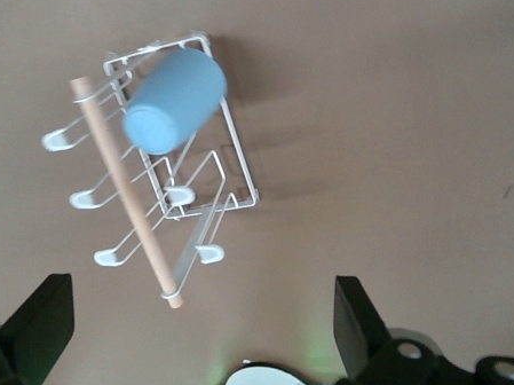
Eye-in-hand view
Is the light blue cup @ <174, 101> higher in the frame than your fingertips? yes
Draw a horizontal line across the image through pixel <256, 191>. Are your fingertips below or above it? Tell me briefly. In the image, the fingertips are below pixel <256, 191>.
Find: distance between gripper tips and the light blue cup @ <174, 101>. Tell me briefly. roughly 9.9 in
